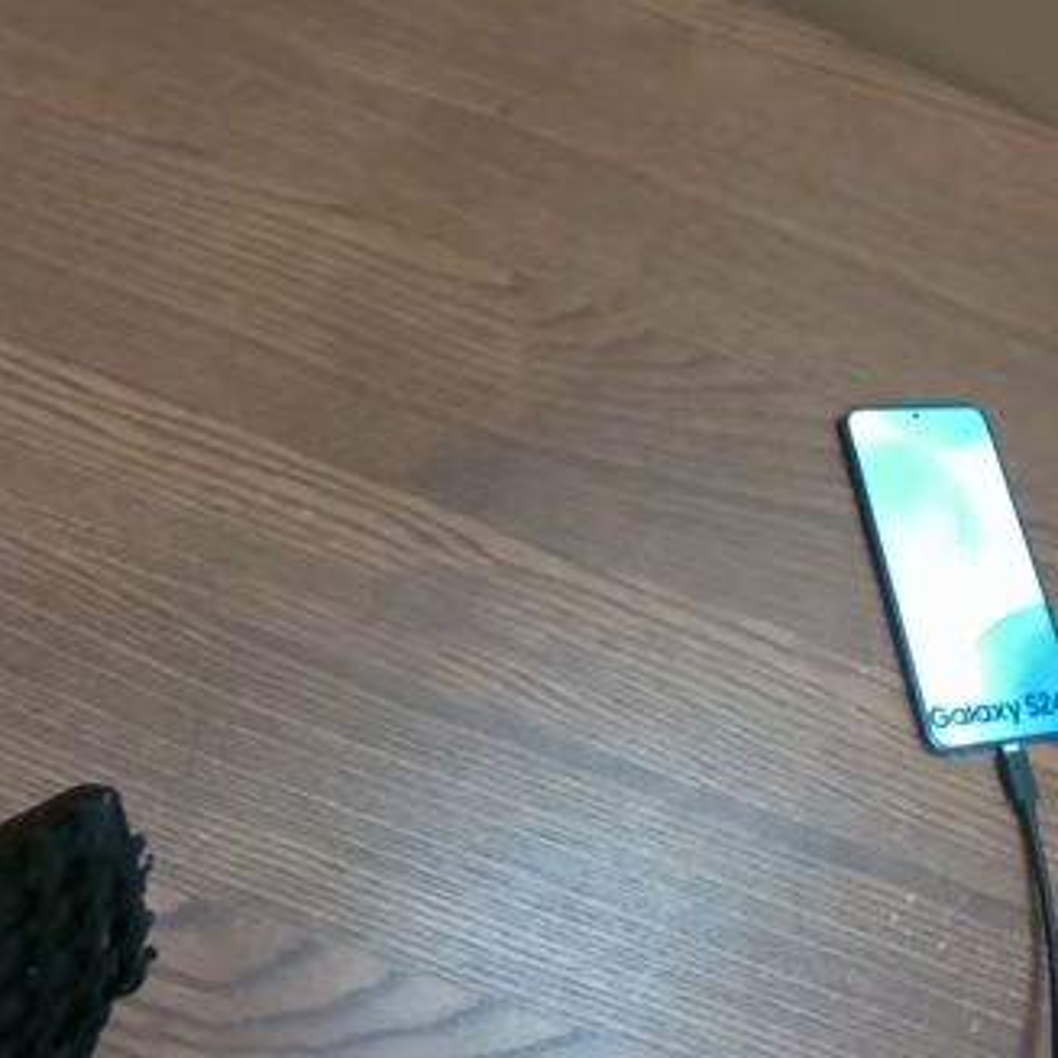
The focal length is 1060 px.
How long is the phone, as best you can tell in meters? Number only. Answer: 0.153
